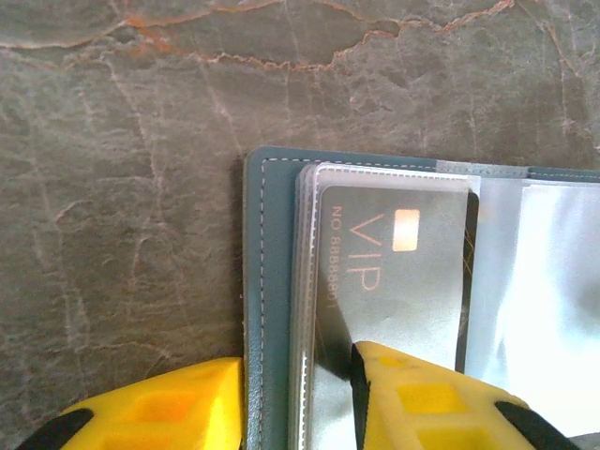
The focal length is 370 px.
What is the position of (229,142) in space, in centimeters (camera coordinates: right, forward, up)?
(-1.6, 8.8, 2.0)

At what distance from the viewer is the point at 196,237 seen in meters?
0.09

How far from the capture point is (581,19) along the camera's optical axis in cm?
14.2

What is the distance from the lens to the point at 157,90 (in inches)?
3.19

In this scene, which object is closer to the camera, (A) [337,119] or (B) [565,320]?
(A) [337,119]

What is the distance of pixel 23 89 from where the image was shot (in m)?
0.07

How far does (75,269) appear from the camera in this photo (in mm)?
76

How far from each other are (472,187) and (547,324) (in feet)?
0.20

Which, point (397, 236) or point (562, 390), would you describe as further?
point (562, 390)

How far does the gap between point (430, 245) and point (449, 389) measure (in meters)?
0.04

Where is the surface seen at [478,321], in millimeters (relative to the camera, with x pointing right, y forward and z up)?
(57, 114, -30)

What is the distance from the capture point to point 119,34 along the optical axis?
7.7cm

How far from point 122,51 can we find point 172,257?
46mm

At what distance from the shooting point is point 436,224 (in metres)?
0.10

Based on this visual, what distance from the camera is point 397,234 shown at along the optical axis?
9.8 cm

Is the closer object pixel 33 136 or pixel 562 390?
pixel 33 136

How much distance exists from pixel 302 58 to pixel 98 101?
5.0 centimetres
